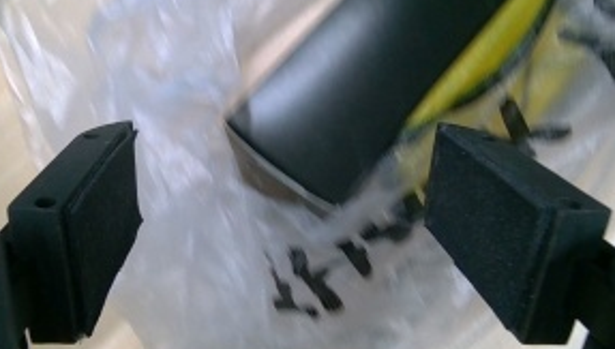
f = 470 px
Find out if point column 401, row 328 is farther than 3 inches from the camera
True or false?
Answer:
True.
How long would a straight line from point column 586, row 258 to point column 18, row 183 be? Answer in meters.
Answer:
~0.213 meters.
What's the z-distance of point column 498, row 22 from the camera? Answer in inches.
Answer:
~6.8 inches.
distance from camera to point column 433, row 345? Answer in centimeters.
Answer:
~18.2 centimeters.
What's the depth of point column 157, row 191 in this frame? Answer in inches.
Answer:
~7.6 inches.
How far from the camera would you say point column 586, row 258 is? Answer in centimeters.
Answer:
~7.7 centimeters.
